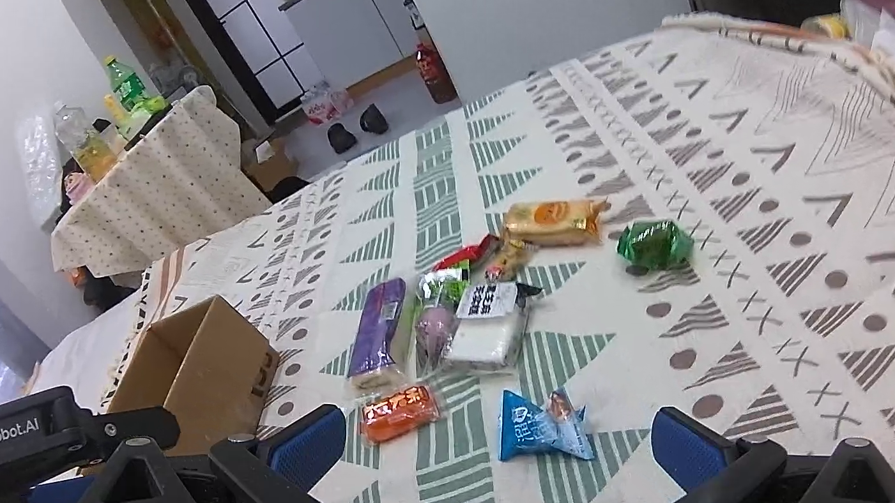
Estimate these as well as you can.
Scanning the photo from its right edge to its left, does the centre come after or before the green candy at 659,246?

After.

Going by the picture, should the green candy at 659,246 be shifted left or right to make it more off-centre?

Right.

